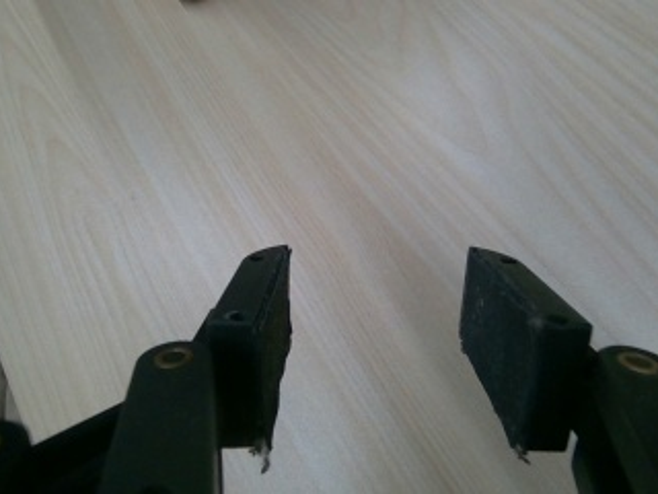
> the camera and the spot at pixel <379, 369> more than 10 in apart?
No.
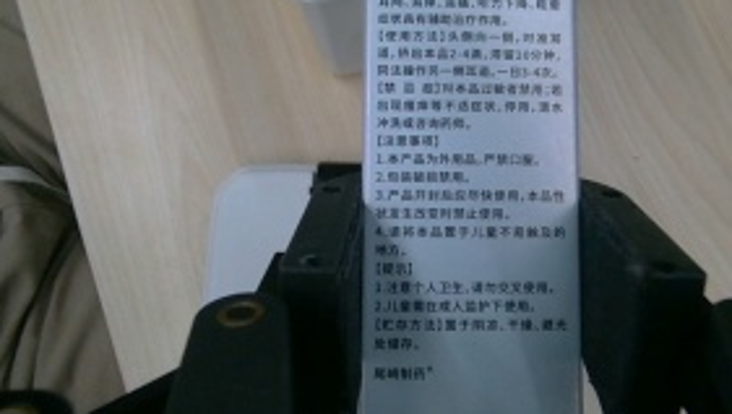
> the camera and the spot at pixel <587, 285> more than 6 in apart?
No.
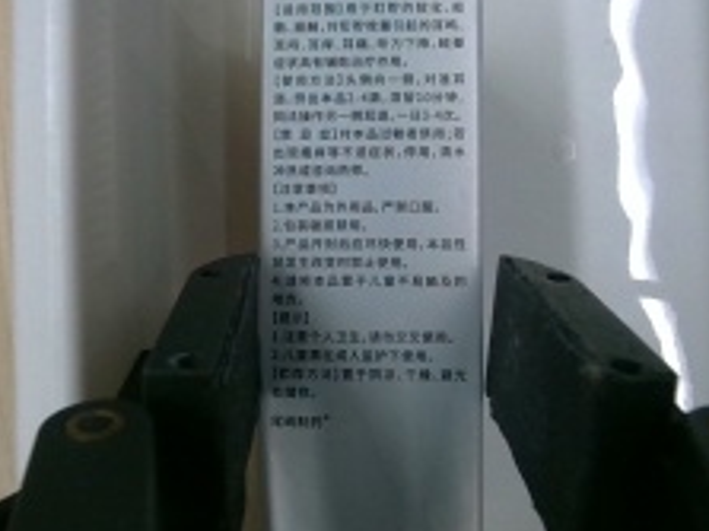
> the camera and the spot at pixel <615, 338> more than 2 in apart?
Yes.
